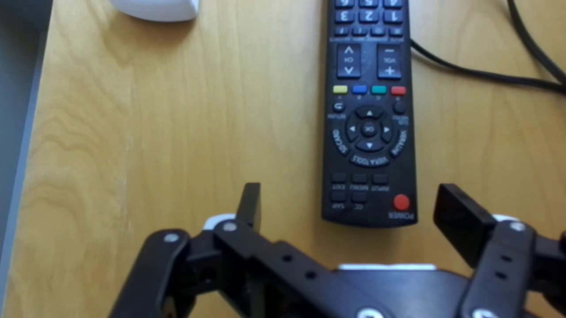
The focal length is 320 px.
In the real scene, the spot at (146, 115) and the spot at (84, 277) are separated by 103 millimetres, point to point.
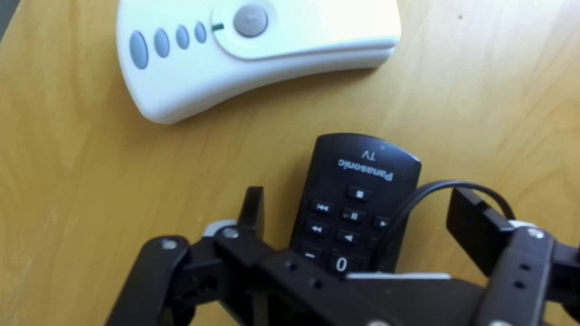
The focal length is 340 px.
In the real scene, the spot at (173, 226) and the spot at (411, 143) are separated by 133 millimetres, point to point.
